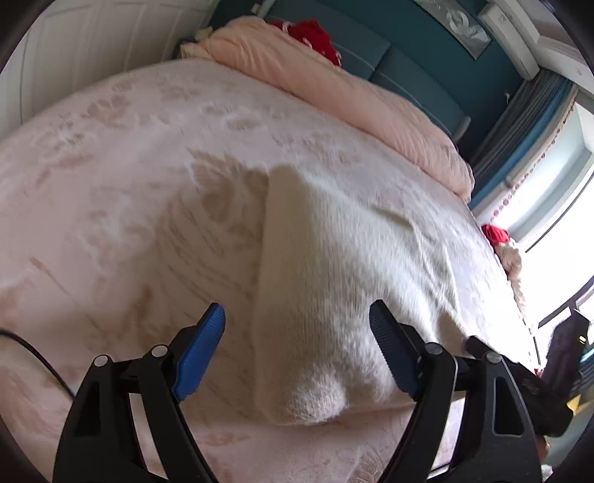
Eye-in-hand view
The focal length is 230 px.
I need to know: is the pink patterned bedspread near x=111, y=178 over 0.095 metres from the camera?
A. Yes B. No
A. Yes
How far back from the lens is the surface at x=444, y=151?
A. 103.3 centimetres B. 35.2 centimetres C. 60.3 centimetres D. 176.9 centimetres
A. 103.3 centimetres
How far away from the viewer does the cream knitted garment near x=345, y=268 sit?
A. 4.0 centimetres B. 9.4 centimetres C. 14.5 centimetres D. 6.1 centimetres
C. 14.5 centimetres
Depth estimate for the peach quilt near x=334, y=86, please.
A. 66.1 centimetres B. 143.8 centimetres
A. 66.1 centimetres
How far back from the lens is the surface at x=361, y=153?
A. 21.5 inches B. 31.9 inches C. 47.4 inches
A. 21.5 inches
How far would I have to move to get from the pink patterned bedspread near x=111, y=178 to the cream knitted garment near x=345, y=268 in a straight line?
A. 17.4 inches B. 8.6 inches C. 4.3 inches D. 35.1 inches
B. 8.6 inches
